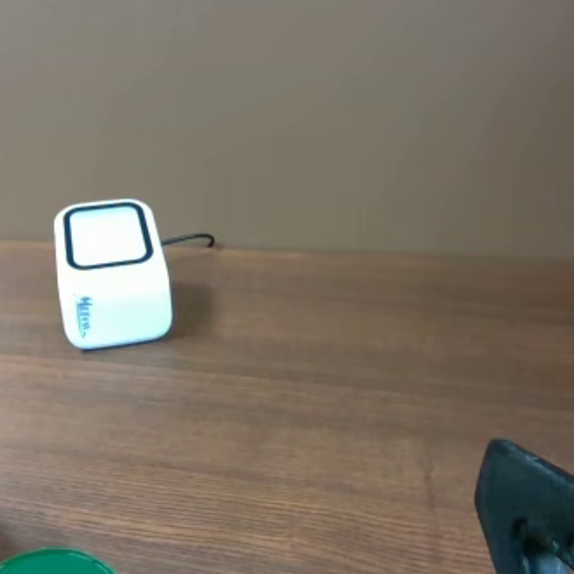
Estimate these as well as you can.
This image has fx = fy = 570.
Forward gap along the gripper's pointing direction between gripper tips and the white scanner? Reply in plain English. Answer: Moving straight along its axis, the tool tip reaches the level of the white scanner after 34.9 centimetres.
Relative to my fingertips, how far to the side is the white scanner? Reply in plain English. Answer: The side-to-side move that centers the gripper on the white scanner is 7.9 centimetres left.
